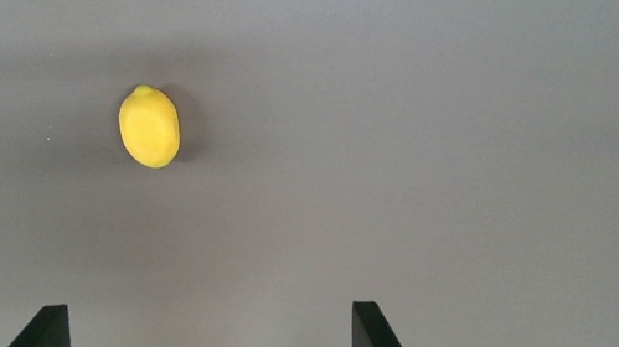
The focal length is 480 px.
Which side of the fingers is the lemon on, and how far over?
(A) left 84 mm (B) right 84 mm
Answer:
A
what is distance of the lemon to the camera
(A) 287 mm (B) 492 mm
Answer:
B
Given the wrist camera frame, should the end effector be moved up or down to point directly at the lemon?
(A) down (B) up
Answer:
B
